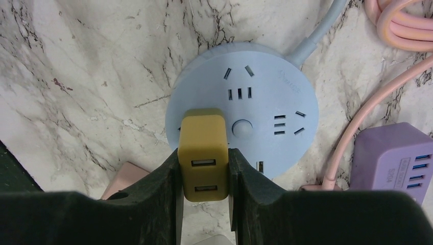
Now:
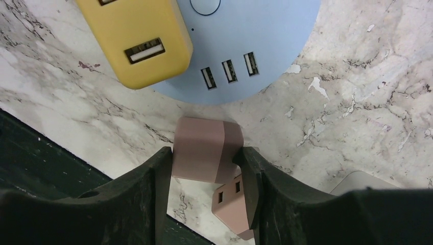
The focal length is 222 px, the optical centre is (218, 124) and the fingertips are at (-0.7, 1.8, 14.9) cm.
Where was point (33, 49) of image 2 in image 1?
[15, 47]
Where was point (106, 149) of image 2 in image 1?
[35, 146]
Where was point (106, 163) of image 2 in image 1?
[28, 155]
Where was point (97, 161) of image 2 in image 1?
[18, 150]
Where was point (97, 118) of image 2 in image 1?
[43, 121]
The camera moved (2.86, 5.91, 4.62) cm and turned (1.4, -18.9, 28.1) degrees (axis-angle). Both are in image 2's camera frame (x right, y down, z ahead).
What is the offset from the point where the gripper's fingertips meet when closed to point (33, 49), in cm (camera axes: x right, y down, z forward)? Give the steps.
Match in image 1: (15, 47)
Lens distortion: small
Corrected for the turn = (15, 47) rotated by (-1.4, 18.9, -28.1) degrees = (112, 135)
Shift in y = 135 - 49 = 86 px
Pixels from centre = 135 - 124 = 11 px
Depth = (focal length * move down - pixels from centre * move ahead) / shift = (222 * 5.91 - 11 * 4.62) / 86 = (1312.02 - 50.82) / 86 = 1261.2 / 86 = 14.7 cm
Right of the camera ≈ -12.4 cm
Down from the camera ≈ -5.0 cm
From the fingertips = (right, down, depth) - fingertips = (-12.4, -5.0, 14.7) - (-0.7, 1.8, 14.9) = (-11.7, -6.8, -0.2) cm
Would closing now pinch that exact spot? no
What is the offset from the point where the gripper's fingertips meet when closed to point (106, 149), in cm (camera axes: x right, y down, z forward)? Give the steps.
Match in image 1: (35, 146)
Lens distortion: small
Corrected for the turn = (35, 146) rotated by (-1.4, 18.9, -28.1) degrees = (158, 202)
Shift in y = 202 - 149 = 53 px
Pixels from centre = 202 - 124 = 78 px
Depth = (focal length * move down - pixels from centre * move ahead) / shift = (222 * 5.91 - 78 * 4.62) / 53 = (1312.02 - 360.36) / 53 = 951.66 / 53 = 18.0 cm
Right of the camera = (x - centre x) * depth / focal length = (106 - 218) * 18.0 / 222 = -9.1 cm
Down from the camera = (y - centre y) * depth / focal length = (149 - 124) * 18.0 / 222 = 2.0 cm
From the fingertips = (right, down, depth) - fingertips = (-9.1, 2.0, 18.0) - (-0.7, 1.8, 14.9) = (-8.4, 0.2, 3.1) cm
Would closing now pinch that exact spot? no
